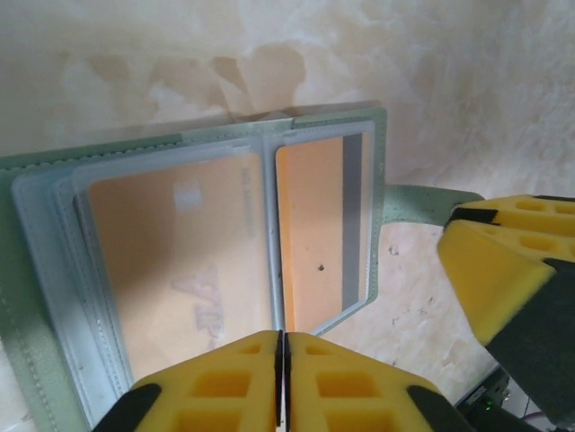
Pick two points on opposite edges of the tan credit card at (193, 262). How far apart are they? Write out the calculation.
True span: about 5.7 cm
Endpoints: (111, 281), (266, 246)
Apparent span = sqrt((266 - 111)^2 + (281 - 246)^2) = 159 px
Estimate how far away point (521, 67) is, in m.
0.262
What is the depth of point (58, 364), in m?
0.104
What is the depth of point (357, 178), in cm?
16.9
